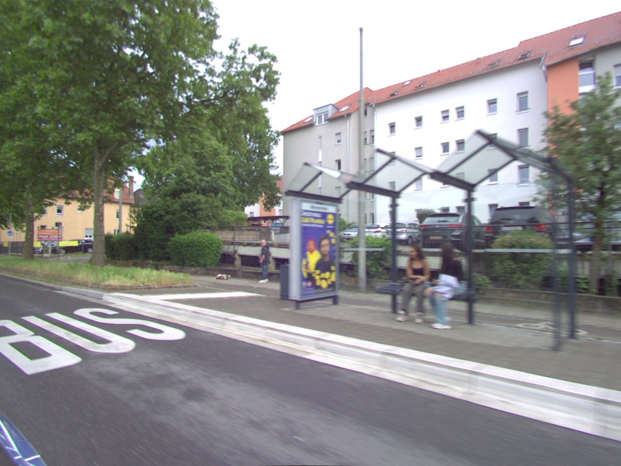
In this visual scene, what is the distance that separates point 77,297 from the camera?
10276 mm

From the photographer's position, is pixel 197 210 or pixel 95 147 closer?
pixel 95 147

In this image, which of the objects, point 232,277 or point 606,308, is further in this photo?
point 232,277

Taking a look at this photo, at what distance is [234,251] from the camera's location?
1944 cm

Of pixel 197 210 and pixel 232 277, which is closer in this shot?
pixel 232 277

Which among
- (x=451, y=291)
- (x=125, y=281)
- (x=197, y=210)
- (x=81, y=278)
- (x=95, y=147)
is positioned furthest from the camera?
(x=197, y=210)

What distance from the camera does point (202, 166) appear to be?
2703 centimetres

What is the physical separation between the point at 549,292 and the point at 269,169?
35999mm

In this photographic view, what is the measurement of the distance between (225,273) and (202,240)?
251 centimetres

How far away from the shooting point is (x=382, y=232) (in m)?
13.4

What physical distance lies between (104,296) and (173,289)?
2127 millimetres

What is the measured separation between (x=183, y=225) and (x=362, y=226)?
1304cm

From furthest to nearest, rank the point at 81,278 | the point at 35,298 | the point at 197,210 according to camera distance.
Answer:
the point at 197,210
the point at 81,278
the point at 35,298

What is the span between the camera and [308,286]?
7.89 m

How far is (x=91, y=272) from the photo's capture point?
1316 centimetres

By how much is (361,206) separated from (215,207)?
12910mm

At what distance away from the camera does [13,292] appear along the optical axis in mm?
11176

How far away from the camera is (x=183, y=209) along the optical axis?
22.2 m

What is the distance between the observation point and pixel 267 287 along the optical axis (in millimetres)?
13866

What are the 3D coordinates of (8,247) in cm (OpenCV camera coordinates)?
(-3578, 167, 4562)

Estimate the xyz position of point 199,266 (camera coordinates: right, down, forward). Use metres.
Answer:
(-5.54, 1.62, 19.33)

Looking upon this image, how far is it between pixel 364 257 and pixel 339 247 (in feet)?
12.5

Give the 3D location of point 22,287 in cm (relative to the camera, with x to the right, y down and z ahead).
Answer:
(-930, 173, 1245)
